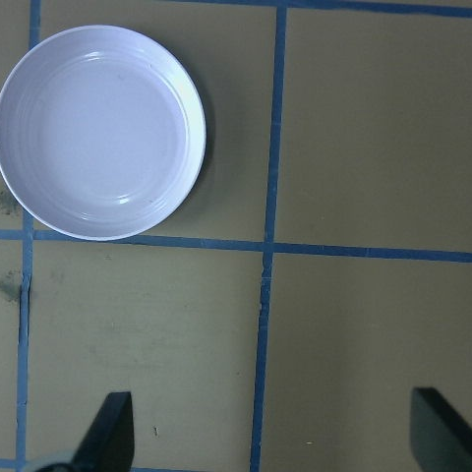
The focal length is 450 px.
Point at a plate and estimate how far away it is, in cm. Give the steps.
Pixel: (98, 132)
Edges: (99, 26), (99, 240)
Size in pixels = 240 - 26 = 214 px
True size ≈ 19.9 cm
Depth = focal length * true size / size in pixels = 450 * 19.9 / 214 = 41.8 cm
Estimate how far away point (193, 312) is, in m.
0.46
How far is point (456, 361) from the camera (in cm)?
45.6
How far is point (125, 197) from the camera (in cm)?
44.9
